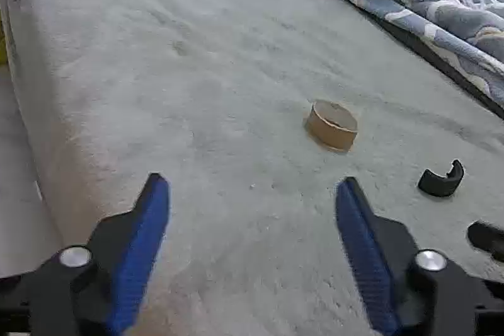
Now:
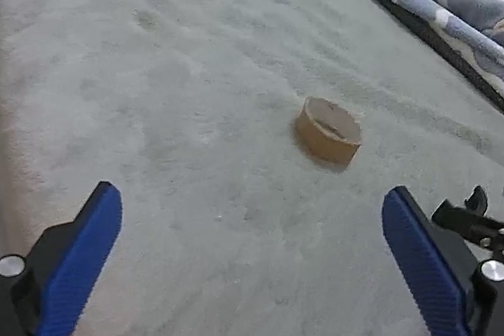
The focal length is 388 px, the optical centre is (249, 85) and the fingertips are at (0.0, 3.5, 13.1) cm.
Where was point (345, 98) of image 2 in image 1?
[346, 101]
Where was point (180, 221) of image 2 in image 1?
[224, 190]
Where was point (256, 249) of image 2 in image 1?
[281, 207]
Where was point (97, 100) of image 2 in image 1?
[150, 110]
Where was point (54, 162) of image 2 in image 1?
[121, 156]
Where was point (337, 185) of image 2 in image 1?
[341, 163]
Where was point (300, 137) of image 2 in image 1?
[311, 130]
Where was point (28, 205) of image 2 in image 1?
[100, 190]
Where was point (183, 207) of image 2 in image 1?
[225, 181]
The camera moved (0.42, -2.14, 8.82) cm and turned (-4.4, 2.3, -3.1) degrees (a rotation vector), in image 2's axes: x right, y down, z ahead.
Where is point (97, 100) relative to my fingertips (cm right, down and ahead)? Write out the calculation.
Match in image 1: (150, 110)
Lens distortion: too large to triangulate
Depth ≈ 28.6 cm
Right of the camera ≈ -11.9 cm
Down from the camera ≈ 1.2 cm
From the fingertips = (right, down, depth) − fingertips = (-11.9, 1.2, 28.6) − (0.0, 3.5, 13.1) = (-11.9, -2.3, 15.5) cm
Between the fingers? no
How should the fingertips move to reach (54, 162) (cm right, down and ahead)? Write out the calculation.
Match in image 1: (121, 156)
Lens distortion: too large to triangulate
Depth ≈ 23.8 cm
Right of the camera ≈ -13.4 cm
Down from the camera ≈ 5.3 cm
From the fingertips = (right, down, depth) − fingertips = (-13.4, 5.3, 23.8) − (0.0, 3.5, 13.1) = (-13.4, 1.8, 10.7) cm
Between the fingers? no
